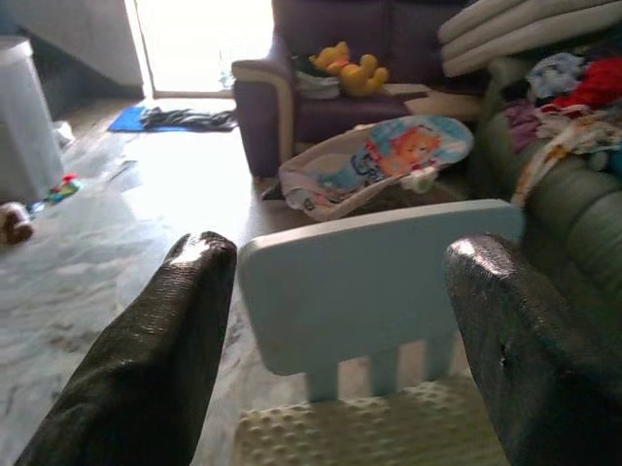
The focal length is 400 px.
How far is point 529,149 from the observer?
115.9 cm

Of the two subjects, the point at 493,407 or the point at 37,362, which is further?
the point at 37,362

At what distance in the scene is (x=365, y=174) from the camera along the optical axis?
141.9 centimetres

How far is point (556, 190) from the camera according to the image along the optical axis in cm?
104.2

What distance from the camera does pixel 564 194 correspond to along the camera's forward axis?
1015 millimetres

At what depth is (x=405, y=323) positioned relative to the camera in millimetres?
501

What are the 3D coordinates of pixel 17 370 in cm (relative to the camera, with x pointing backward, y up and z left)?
(-95.5, -32.9, 71.9)

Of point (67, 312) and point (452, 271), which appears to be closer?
point (452, 271)

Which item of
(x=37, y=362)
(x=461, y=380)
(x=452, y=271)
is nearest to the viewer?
(x=452, y=271)

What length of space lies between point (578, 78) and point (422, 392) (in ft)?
3.764

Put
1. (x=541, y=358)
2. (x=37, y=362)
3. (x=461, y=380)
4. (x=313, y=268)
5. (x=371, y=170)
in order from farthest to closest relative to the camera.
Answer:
1. (x=371, y=170)
2. (x=37, y=362)
3. (x=461, y=380)
4. (x=313, y=268)
5. (x=541, y=358)

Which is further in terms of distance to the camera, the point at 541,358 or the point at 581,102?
the point at 581,102

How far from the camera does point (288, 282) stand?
1.359 feet

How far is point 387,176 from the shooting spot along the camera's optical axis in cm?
137.2

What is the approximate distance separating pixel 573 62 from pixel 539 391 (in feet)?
4.828

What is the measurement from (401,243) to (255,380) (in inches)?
26.29

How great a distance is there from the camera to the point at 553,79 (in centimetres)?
121.1

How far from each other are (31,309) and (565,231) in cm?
144.3

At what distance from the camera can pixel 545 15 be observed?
1222mm

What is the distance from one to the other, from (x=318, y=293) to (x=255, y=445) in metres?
0.195

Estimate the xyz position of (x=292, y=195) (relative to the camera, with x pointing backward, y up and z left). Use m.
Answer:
(-1.260, 0.121, 0.076)

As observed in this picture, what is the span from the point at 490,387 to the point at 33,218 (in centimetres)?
172.5

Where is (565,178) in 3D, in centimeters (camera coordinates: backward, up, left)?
(-103.2, 14.6, -64.8)
